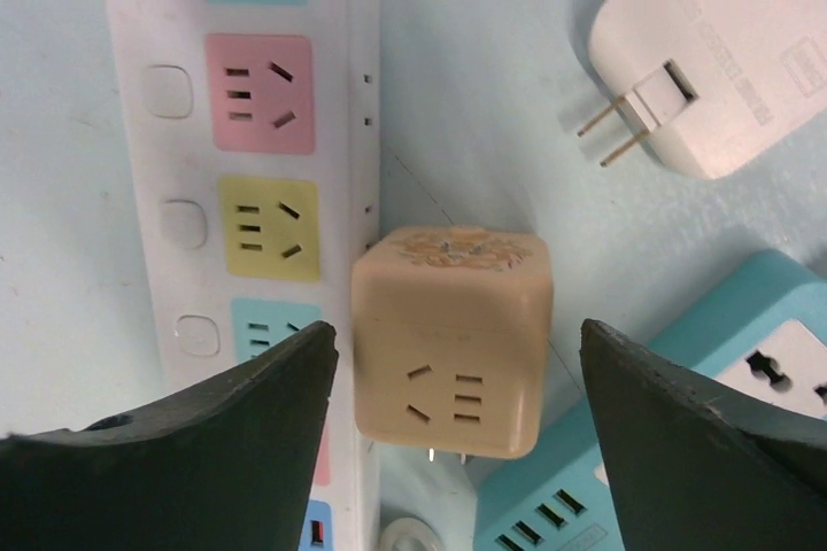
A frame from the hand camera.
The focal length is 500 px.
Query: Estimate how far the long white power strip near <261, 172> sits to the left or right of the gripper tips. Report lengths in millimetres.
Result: 62 millimetres to the left
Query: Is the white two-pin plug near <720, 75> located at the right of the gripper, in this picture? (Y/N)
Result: Y
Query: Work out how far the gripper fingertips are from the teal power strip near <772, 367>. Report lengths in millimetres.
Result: 101 millimetres
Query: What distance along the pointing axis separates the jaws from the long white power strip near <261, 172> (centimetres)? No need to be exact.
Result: 4 centimetres
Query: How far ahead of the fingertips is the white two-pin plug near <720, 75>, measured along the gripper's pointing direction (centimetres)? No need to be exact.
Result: 6 centimetres
